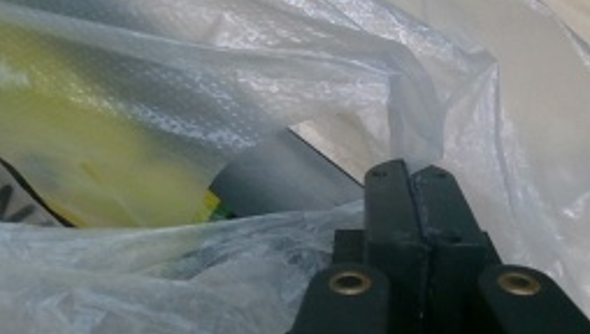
yellow packet in view: yes
